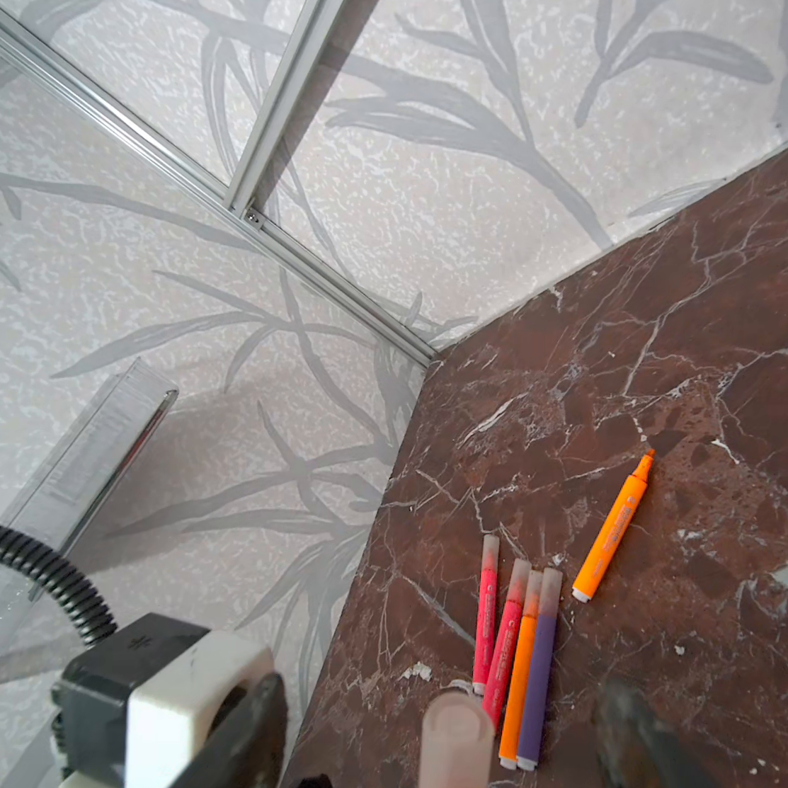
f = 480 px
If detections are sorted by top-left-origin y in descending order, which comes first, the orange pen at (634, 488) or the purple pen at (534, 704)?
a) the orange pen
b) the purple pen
b)
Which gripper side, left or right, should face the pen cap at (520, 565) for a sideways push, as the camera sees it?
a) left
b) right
b)
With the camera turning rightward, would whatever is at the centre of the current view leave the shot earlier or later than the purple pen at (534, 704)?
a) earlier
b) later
a)
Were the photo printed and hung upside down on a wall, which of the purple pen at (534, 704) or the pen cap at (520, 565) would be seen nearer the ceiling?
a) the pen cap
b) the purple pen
b)
